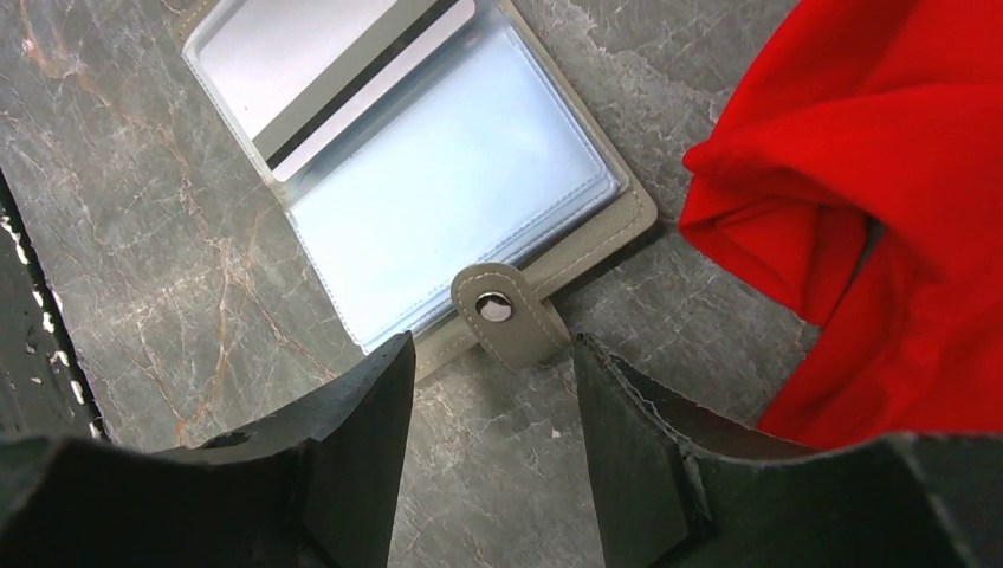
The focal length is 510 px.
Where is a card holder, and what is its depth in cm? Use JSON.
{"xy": [471, 176], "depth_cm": 15.1}
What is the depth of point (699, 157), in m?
0.113
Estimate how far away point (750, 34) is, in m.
0.139
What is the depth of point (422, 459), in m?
0.181
